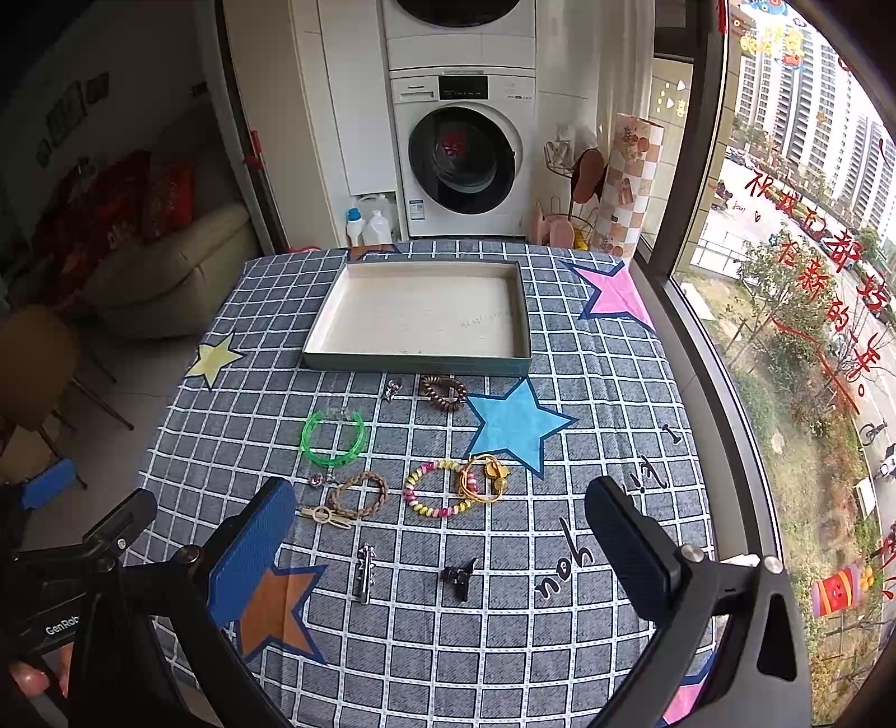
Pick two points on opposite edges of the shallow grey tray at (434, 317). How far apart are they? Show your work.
Physical size: about 30.7 cm
Edge pixels: (318, 313), (527, 319)
Size in pixels = sqrt((527 - 318)^2 + (319 - 313)^2) = 209 px
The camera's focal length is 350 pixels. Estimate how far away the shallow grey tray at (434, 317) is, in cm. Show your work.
Depth = focal length * physical size / size in pixels = 350 * 30.7 / 209 = 51.4 cm
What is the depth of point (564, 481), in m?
0.340
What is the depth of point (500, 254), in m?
0.592
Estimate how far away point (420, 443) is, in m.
0.380
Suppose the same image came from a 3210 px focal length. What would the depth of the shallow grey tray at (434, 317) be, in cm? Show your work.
Depth = focal length * physical size / size in pixels = 3210 * 30.7 / 209 = 471.5 cm
